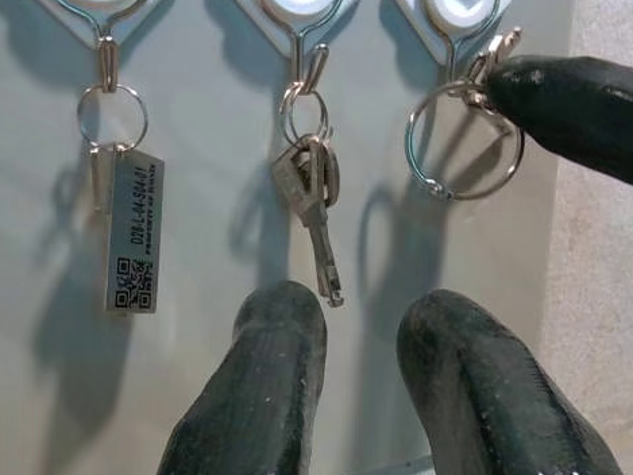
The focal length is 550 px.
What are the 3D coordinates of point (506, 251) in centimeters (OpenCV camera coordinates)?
(8.3, 0.6, 23.9)

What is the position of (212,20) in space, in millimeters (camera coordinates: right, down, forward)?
(-32, -66, 172)

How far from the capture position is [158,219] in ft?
0.544

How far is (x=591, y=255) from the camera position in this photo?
265mm

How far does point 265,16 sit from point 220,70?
22 mm

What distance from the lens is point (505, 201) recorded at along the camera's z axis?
23.2 cm

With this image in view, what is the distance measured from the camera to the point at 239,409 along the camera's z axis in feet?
0.207

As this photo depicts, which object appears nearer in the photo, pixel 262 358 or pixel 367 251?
pixel 262 358

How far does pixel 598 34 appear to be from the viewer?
240 mm

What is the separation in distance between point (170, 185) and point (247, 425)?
5.02 inches

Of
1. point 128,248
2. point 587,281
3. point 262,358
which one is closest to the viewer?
point 262,358

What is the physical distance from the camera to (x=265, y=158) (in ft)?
0.614

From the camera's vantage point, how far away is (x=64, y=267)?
168 millimetres

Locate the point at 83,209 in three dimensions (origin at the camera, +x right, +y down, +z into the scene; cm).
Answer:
(-7.0, -0.8, 16.7)

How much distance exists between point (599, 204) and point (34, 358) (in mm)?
246

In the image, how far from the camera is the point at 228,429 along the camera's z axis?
61mm

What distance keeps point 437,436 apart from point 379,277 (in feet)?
0.435

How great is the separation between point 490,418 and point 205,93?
0.142 metres

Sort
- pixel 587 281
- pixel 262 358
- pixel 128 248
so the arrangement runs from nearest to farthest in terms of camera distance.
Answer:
pixel 262 358 → pixel 128 248 → pixel 587 281

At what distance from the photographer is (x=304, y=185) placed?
0.596 ft

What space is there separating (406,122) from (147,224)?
0.101 m

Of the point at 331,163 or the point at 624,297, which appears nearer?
the point at 331,163

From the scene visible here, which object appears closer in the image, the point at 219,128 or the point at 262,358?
the point at 262,358
